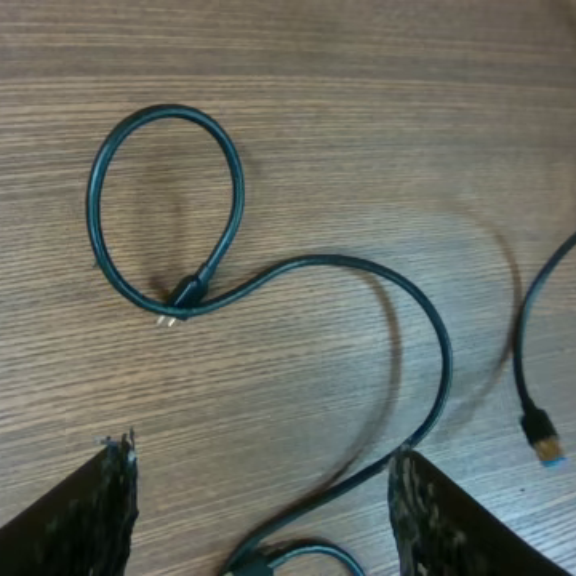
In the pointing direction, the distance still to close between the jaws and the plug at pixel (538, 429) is 18 cm.
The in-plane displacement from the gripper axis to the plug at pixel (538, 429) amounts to 17 cm to the right and 15 cm down.
